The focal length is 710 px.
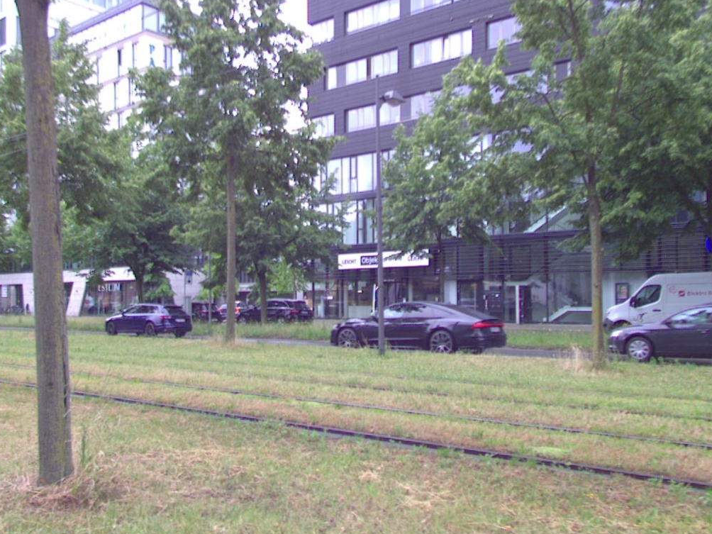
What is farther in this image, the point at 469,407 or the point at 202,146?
the point at 202,146

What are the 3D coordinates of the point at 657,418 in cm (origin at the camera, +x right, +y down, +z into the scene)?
(331, 164, 814)

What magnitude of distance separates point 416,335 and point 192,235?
1942cm

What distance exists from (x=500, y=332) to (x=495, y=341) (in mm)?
251

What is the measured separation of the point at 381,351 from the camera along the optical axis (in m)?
16.4

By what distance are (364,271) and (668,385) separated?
3466cm

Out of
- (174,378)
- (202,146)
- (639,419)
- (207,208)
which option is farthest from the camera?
(207,208)

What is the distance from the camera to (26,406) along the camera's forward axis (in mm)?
9069

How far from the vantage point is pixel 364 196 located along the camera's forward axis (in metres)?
47.7

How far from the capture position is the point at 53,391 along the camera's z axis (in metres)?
10.8

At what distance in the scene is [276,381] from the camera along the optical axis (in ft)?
38.3

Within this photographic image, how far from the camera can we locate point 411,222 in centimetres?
2843

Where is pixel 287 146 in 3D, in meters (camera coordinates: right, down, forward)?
(-2.12, -3.57, 21.60)

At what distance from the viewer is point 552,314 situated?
43.1 meters

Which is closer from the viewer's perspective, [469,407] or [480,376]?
[469,407]

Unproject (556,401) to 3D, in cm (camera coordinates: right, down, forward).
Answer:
(257, 170, 941)

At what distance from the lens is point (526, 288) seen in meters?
41.4

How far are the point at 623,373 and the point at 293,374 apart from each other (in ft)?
19.4

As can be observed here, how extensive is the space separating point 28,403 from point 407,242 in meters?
19.9

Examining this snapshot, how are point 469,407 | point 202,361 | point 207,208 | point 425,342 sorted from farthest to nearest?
point 207,208, point 425,342, point 202,361, point 469,407

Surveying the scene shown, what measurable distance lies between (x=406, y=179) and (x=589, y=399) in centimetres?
1854

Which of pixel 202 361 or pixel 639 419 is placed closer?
pixel 639 419

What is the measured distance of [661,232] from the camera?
76.5 ft
